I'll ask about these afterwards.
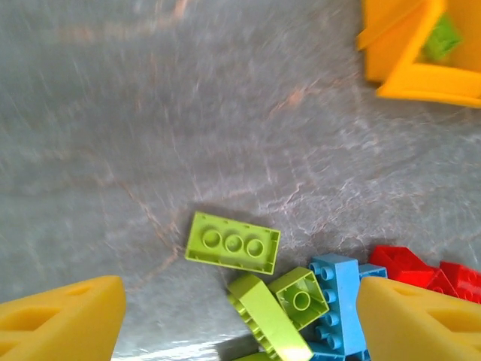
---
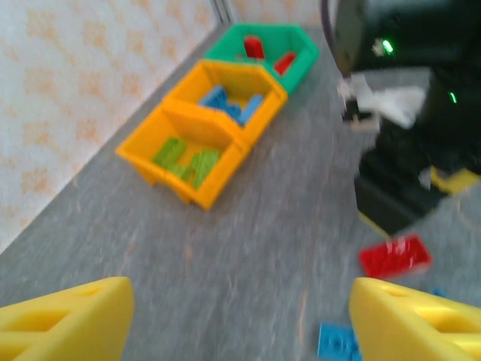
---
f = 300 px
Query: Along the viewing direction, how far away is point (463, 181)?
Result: 27.5 cm
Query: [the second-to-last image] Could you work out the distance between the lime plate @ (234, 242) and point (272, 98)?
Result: 11.8 cm
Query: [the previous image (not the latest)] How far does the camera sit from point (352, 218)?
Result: 25.0 cm
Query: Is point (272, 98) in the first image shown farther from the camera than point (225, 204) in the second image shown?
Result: no
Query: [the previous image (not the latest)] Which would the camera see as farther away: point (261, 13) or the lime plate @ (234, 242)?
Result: point (261, 13)
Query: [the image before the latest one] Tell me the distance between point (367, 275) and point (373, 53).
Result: 18.5 cm
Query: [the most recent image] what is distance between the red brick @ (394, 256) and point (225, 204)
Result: 23.2 cm
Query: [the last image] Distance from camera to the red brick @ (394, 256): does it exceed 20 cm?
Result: yes
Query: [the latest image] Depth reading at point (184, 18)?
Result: 74.7 cm
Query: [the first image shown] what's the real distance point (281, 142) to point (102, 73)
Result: 14.0 cm
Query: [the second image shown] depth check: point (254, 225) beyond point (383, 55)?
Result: yes
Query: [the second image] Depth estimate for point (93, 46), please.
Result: 59.0 cm
